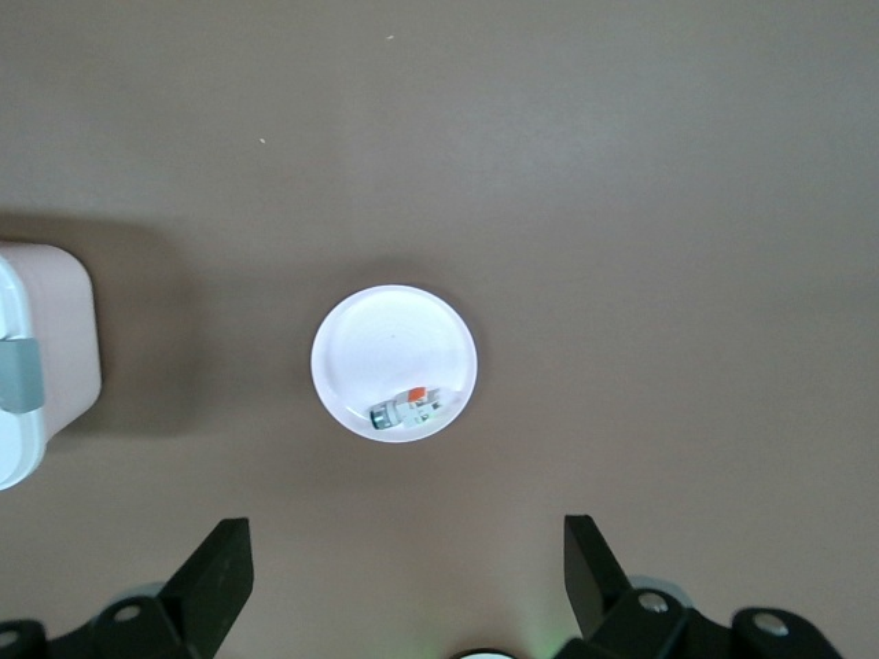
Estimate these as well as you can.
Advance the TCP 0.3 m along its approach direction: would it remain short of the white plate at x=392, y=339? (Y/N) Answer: Y
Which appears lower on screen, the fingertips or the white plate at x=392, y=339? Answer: the fingertips
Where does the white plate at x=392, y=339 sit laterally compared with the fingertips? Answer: 0.042 m to the left
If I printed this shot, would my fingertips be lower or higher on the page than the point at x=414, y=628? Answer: higher
